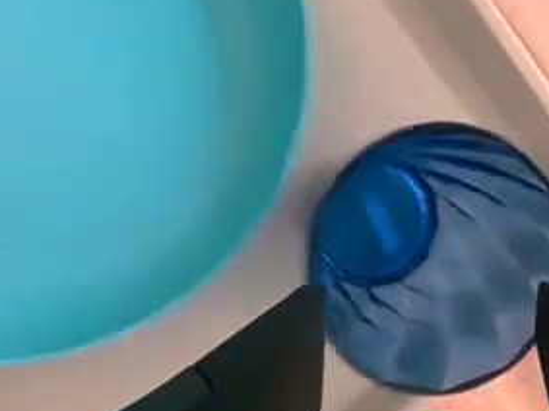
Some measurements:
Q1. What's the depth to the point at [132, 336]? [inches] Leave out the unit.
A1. 11.9

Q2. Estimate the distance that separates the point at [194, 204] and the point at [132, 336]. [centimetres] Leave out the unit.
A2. 6.7

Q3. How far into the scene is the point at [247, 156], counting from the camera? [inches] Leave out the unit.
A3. 11.3

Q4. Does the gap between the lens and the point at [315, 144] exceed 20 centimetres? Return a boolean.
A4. true

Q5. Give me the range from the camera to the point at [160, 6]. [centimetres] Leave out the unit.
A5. 28.5

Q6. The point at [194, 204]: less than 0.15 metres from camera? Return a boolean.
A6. false

